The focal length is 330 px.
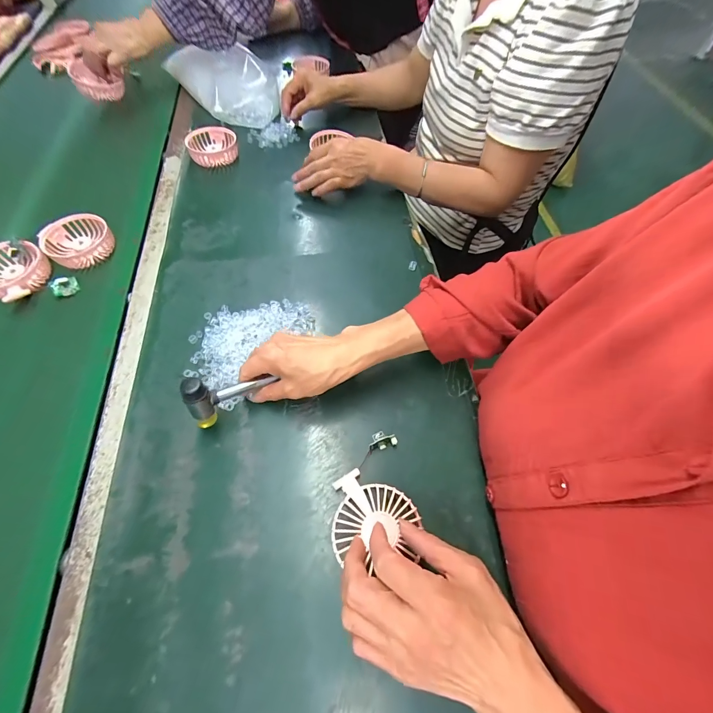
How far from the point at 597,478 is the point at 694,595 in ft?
0.22

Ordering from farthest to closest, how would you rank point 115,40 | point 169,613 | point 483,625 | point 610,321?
point 115,40
point 169,613
point 610,321
point 483,625

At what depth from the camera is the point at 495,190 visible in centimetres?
53.8

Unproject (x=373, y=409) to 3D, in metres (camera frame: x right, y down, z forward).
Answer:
(0.020, 0.063, 0.388)

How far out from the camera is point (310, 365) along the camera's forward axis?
1.072 ft

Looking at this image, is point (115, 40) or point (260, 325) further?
point (115, 40)

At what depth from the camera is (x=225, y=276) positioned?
18.59 inches

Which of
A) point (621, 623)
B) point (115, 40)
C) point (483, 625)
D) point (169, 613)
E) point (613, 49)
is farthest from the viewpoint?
point (115, 40)

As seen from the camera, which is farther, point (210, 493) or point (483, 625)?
point (210, 493)

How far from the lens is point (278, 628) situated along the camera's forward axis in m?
0.29

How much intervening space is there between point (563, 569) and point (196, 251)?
557 mm

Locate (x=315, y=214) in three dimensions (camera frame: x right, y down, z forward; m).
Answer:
(-0.069, -0.241, 0.555)

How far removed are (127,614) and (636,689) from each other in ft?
1.22

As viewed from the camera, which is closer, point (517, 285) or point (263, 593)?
point (263, 593)

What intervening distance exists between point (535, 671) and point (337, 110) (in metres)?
0.89

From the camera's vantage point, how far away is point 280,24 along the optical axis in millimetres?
867

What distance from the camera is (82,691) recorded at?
257 mm

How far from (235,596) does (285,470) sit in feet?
0.38

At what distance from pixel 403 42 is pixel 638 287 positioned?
2.939 ft

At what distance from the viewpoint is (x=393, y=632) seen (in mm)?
217

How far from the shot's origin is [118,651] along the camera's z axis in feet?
0.88

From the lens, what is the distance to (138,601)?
0.947 ft

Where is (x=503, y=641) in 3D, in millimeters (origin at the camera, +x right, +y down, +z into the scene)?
(96, 185, 213)
